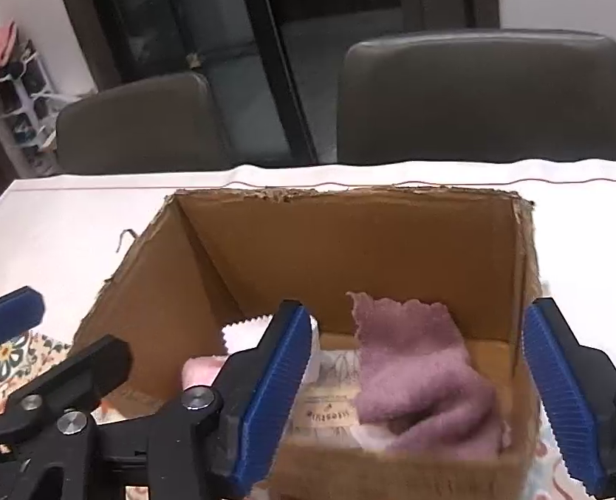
distance from camera to the mauve towel at (421, 382)? A rough figure will do. -> 249mm.
Please report the distance between the lens and the cardboard box at (262, 250). A rough figure will do. -> 317mm.
Is the point at (83, 25) in excess of 4000mm from the lens? (Y/N) -> N.
Identify the one closer to the camera: the point at (411, 374) or the point at (267, 119). -> The point at (411, 374).
Okay, the point at (441, 482) versus the point at (552, 244): which one's closer to the camera? -> The point at (441, 482).
I want to know how far the point at (332, 177) is from the camera. A rough figure will do. -> 525mm.
Measure the straight-line distance from the mauve towel at (421, 382) to the cardboard box at (262, 250). A rough figure will do. -> 139mm.
How far is the point at (327, 158) from where the picture was taken? A rough figure will do. -> 1880mm.
